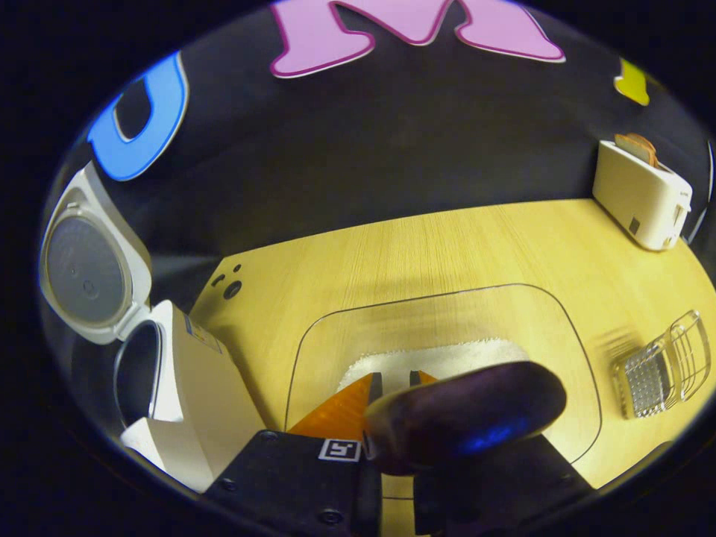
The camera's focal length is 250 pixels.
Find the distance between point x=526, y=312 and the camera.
9.5 in
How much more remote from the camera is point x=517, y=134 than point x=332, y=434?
6.7 in
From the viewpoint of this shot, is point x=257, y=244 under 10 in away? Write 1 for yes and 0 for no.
0
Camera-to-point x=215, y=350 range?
9.9 in
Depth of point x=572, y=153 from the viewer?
9.6 in
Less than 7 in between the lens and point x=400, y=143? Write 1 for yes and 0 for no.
0
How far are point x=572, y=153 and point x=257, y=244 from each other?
26.7 in
